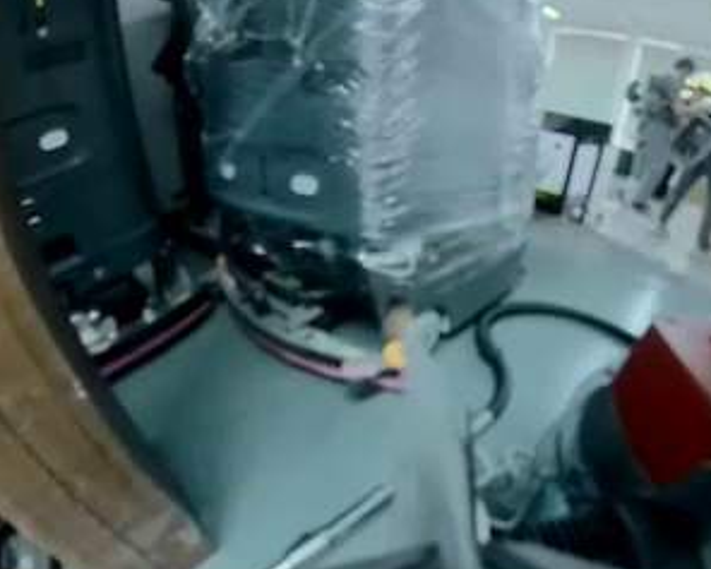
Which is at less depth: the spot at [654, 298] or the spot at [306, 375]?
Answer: The spot at [306, 375].
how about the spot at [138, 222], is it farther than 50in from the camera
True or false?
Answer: False.
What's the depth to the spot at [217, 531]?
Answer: About 19.0in.
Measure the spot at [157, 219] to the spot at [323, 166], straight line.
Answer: About 19.2in.
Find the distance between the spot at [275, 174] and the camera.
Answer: About 26.8in.
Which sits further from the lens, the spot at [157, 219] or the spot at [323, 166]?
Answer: The spot at [157, 219].
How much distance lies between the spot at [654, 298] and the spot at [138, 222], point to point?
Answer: About 61.8in.
